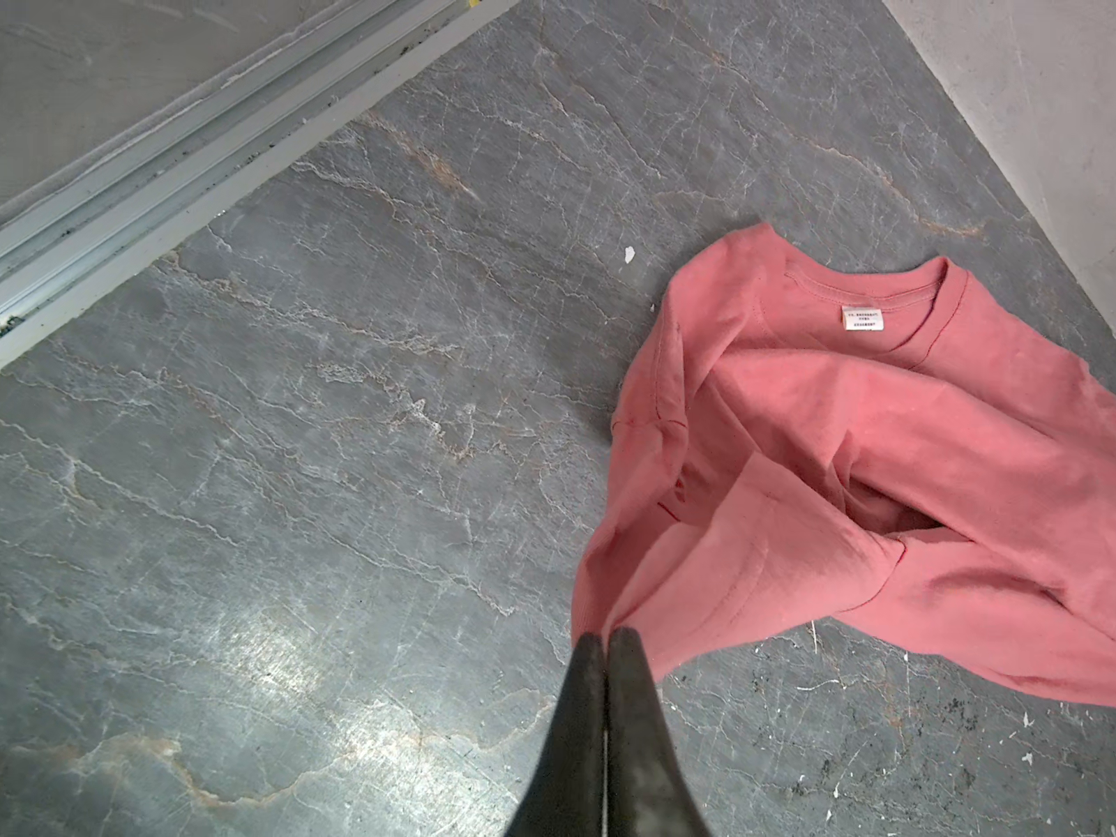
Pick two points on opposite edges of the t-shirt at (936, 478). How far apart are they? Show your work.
Actual size ≈ 26.3 cm
Edges: (926, 653), (949, 261)
Size in the image = sqrt((949 - 926)^2 + (653 - 261)^2) = 393 px
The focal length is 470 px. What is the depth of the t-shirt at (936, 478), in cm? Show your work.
Distance = focal length * actual size / size in the image = 470 * 26.3 / 393 = 31.5 cm
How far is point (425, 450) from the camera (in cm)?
24.1
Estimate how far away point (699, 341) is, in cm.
27.9
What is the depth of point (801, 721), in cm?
29.0
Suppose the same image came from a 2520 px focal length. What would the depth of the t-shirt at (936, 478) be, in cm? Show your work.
Distance = focal length * actual size / size in the image = 2520 * 26.3 / 393 = 168.6 cm
